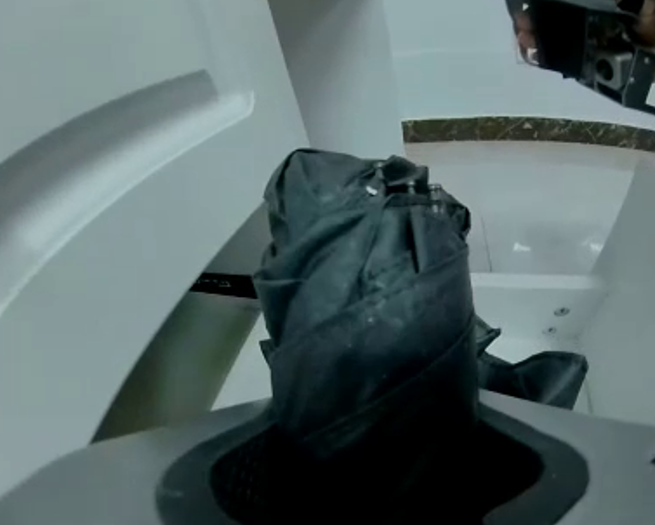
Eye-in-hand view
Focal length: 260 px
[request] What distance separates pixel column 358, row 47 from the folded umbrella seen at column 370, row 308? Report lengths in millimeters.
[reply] About 764 millimeters apart.
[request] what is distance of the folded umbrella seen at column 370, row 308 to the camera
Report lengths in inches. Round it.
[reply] Roughly 3 inches from the viewpoint.
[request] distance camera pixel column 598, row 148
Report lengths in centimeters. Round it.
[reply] Approximately 60 centimeters.
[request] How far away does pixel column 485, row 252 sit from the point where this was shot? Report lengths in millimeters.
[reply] The camera is 467 millimeters from pixel column 485, row 252.
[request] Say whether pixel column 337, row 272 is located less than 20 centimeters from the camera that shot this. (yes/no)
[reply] yes
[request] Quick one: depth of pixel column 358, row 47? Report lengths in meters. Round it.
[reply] I'd say 0.57 meters.
